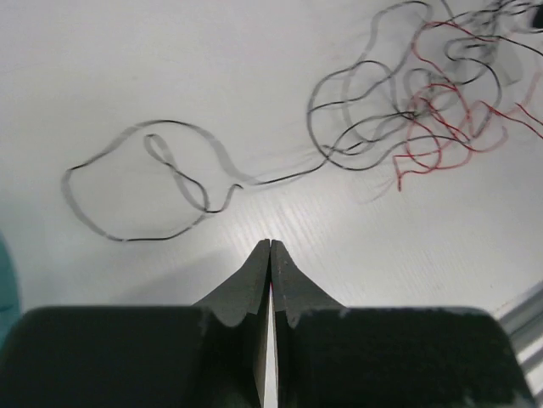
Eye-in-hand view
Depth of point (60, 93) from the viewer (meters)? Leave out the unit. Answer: 0.246
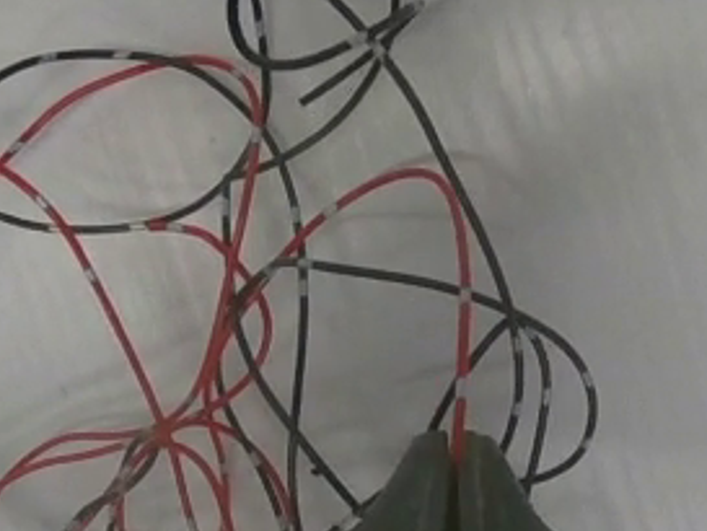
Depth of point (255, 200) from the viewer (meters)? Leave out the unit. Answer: 0.209
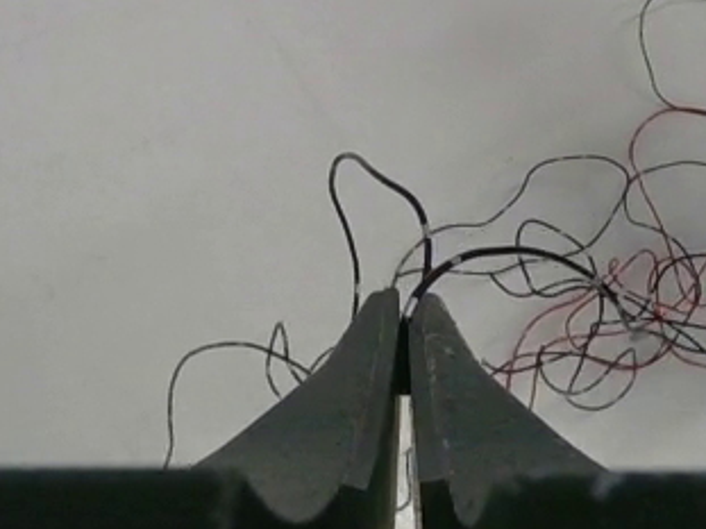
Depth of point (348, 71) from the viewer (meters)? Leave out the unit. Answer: 0.511
